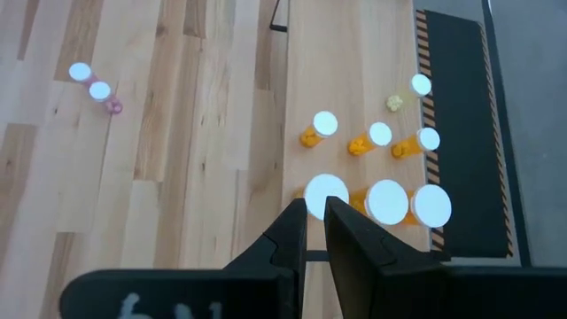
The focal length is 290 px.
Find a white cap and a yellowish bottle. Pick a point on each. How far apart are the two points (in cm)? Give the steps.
White cap: pixel (430, 199), depth ~ 30.3 cm
Yellowish bottle: pixel (375, 138), depth ~ 31.0 cm
Gap across the image ~ 8.6 cm
Depth gap = 31.0 - 30.3 = 0.7 cm
Total distance = sqrt(gap across the image**2 + depth gap**2) = sqrt(8.6**2 + 0.7**2) = 8.6 cm
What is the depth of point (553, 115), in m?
1.888
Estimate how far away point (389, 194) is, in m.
0.291
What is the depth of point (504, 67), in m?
1.882
